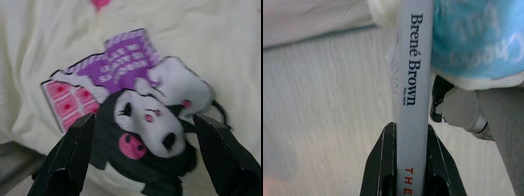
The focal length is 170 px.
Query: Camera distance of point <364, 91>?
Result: 67.7 cm
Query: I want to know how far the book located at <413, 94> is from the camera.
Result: 6.4 cm
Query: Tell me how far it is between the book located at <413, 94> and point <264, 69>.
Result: 92.1 cm
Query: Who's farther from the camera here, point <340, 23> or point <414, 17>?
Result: point <340, 23>
